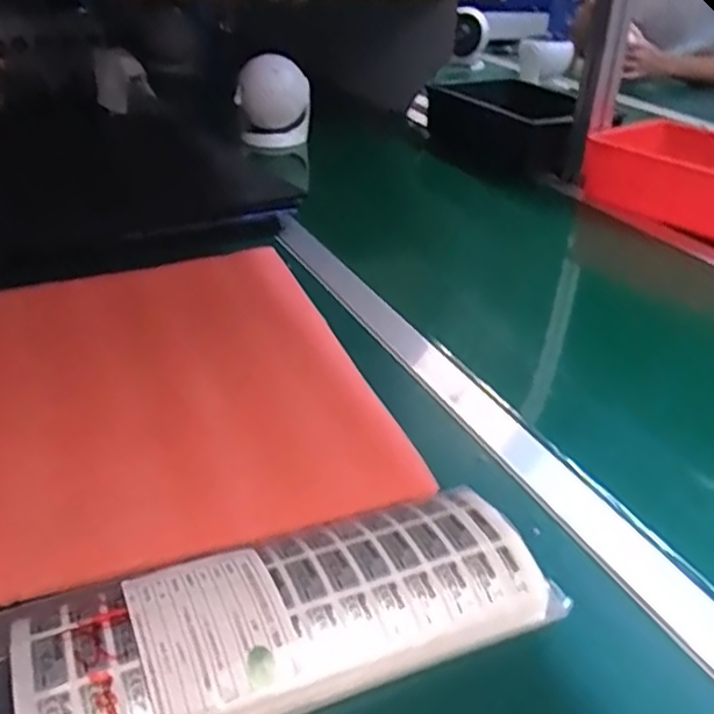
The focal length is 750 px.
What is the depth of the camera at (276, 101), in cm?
125.2
